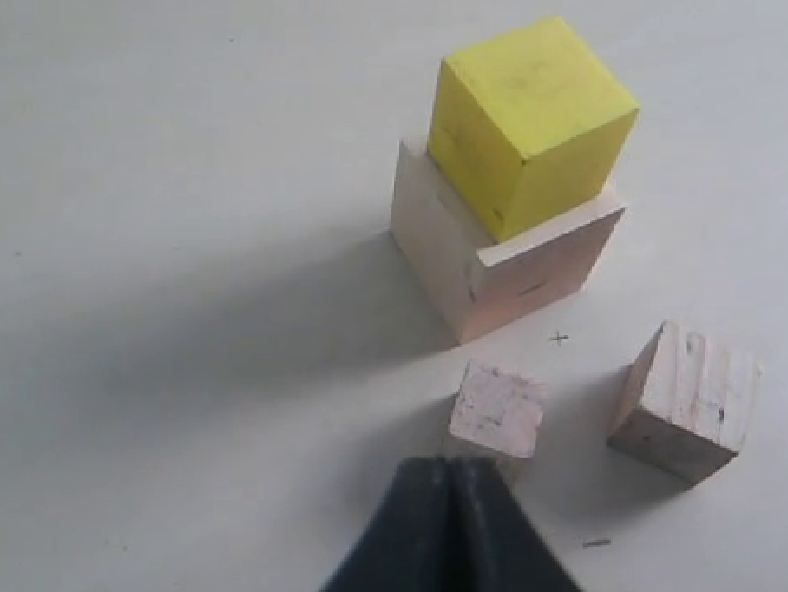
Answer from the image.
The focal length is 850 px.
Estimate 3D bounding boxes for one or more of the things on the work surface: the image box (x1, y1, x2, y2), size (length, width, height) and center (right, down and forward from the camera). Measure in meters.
- small wooden block: [609, 321, 762, 484], [0.054, 0.053, 0.050], [0.135, 0.054, 0.405] m
- beige wooden block: [391, 141, 625, 342], [0.106, 0.060, 0.080], [0.045, -0.015, 0.418] m

